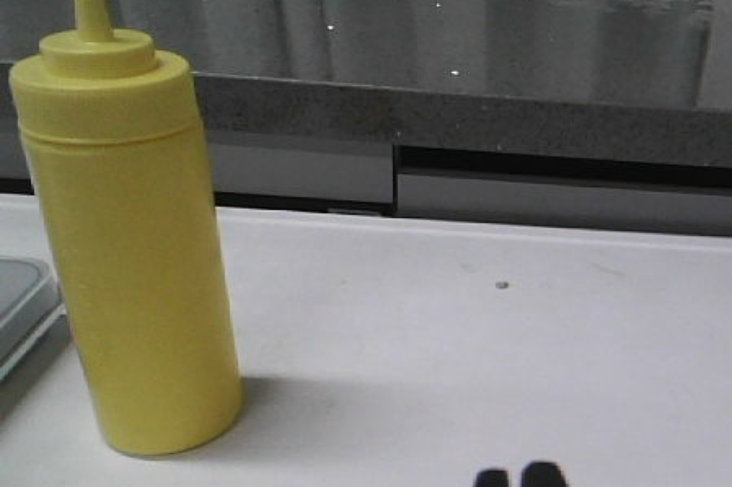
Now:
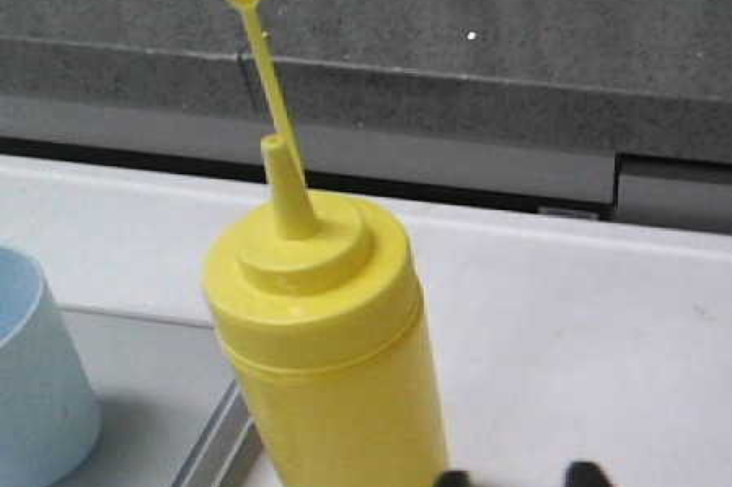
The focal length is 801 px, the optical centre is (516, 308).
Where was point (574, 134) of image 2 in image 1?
[354, 128]
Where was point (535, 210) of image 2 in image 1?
[325, 211]
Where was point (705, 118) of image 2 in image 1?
[458, 110]
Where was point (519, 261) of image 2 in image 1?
[309, 239]
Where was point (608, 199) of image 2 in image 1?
[389, 199]
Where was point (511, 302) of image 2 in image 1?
[300, 264]
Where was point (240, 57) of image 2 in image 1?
hidden
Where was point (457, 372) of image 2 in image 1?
[247, 308]
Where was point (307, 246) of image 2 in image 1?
[102, 45]
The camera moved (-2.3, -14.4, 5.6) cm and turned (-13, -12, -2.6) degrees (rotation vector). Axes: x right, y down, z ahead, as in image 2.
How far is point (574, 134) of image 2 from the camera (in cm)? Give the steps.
In image 1: (354, 128)
Lens distortion: small
Corrected for the turn = (354, 128) rotated by (13, 12, 2.6) degrees = (532, -75)
Disparity in y = -75 - 134 = -209 px
Pixels from centre = -75 - 308 = -383 px
Depth = (focal length * move down - pixels from centre * move ahead) / disparity = (801 * (-14.4) - (-383) * 5.6) / (-209) = (-11534.4 - (-2144.8)) / (-209) = -9389.6 / (-209) = 44.9 cm
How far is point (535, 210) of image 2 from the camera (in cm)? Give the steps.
In image 1: (325, 211)
Lens distortion: small
Corrected for the turn = (325, 211) rotated by (13, 12, 2.6) degrees = (500, 18)
Disparity in y = 18 - 210 = -192 px
Pixels from centre = 18 - 308 = -290 px
Depth = (focal length * move down - pixels from centre * move ahead) / disparity = (801 * (-14.4) - (-290) * 5.6) / (-192) = (-11534.4 - (-1624)) / (-192) = -9910.4 / (-192) = 51.6 cm
